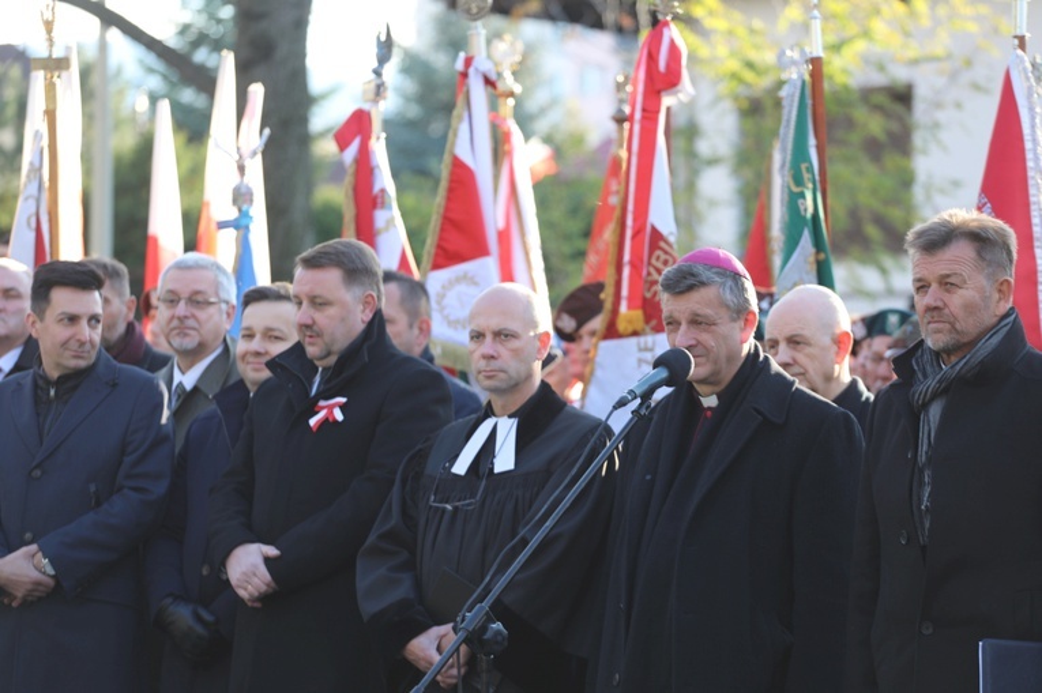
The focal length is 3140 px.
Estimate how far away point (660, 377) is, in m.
8.961
